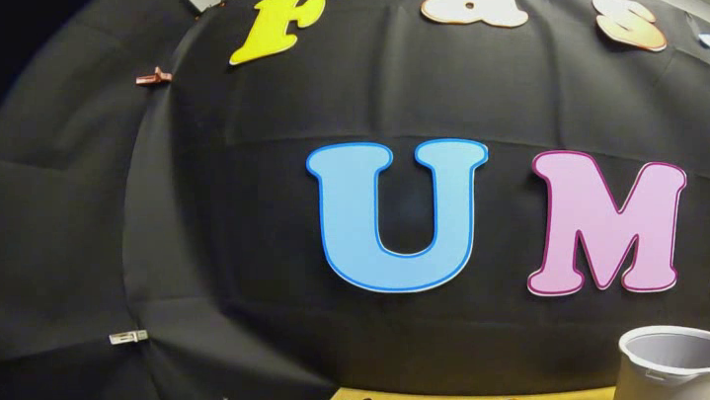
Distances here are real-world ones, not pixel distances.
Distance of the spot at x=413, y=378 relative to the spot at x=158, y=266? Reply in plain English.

The direct distance between the spot at x=158, y=266 and the spot at x=413, y=378 works out to 629 mm.

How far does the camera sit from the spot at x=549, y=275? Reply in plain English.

From where the picture was taken, the spot at x=549, y=275 is about 470 mm away.

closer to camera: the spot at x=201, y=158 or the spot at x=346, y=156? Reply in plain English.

In this photo, of the spot at x=201, y=158 and the spot at x=346, y=156, the one closer to the camera is the spot at x=346, y=156.

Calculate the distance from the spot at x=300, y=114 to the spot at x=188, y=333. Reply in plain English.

The straight-line distance between the spot at x=300, y=114 and the spot at x=188, y=333 is 579 mm.

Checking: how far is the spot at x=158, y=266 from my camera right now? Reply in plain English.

Judging by eye, the spot at x=158, y=266 is 590 mm from the camera.

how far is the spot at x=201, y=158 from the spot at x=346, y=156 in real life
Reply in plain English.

The real-world distance between the spot at x=346, y=156 and the spot at x=201, y=158 is approximately 362 mm.

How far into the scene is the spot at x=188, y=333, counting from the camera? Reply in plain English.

The spot at x=188, y=333 lies at roughly 588 mm from the camera.

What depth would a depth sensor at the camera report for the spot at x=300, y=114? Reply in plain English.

Relative to the camera, the spot at x=300, y=114 sits at a depth of 620 mm.

